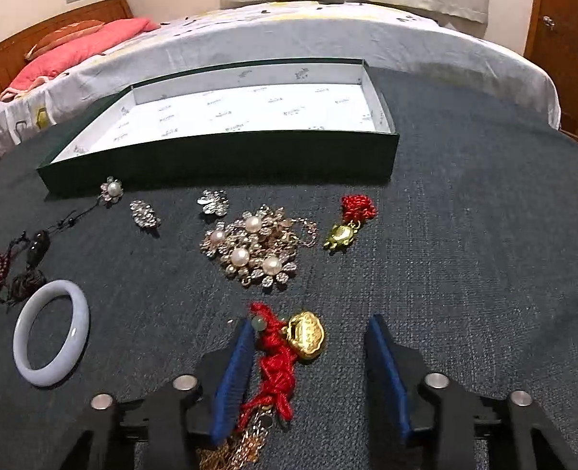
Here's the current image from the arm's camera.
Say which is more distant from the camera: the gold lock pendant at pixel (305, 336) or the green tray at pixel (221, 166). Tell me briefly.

The green tray lies farther out.

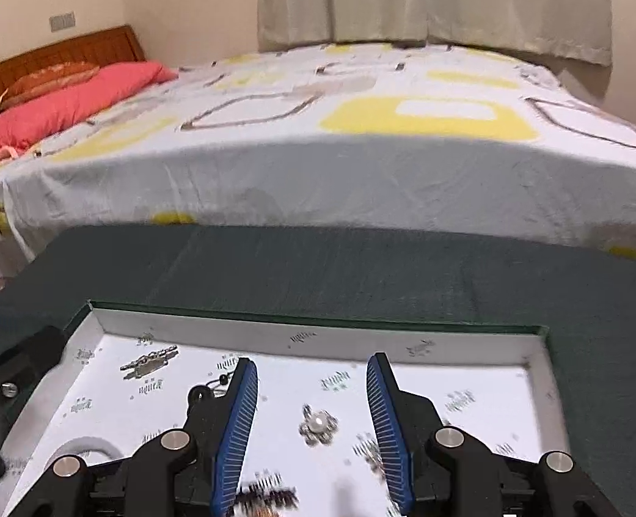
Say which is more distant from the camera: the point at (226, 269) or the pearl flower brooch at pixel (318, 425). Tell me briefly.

The point at (226, 269) lies farther out.

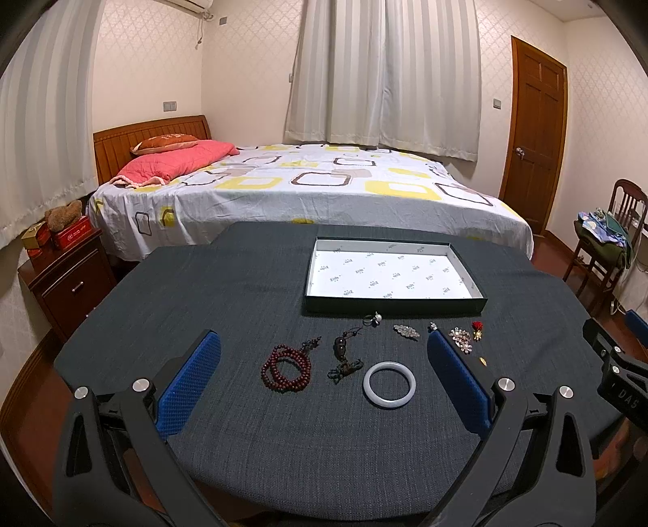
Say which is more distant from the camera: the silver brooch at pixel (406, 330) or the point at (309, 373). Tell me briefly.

The silver brooch at pixel (406, 330) lies farther out.

